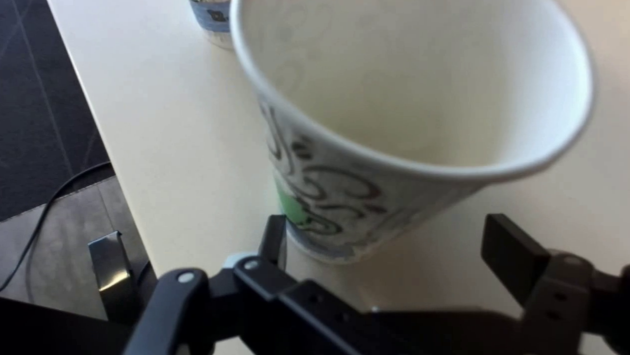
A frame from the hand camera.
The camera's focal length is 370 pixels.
Seen from the camera, which is farther off, point (75, 106) or point (179, 120)?
=> point (75, 106)
Is point (57, 50) nearer the camera than point (127, 293), or is it the reverse?
=> point (127, 293)
Range to point (315, 267)?
=> 177 millimetres
camera to point (20, 208) distance pls
=> 1087 millimetres
i need the depth for point (51, 117)
=> 1235 millimetres
Please compute the straight-line distance between point (20, 208) and point (179, 120).
=> 1189 millimetres
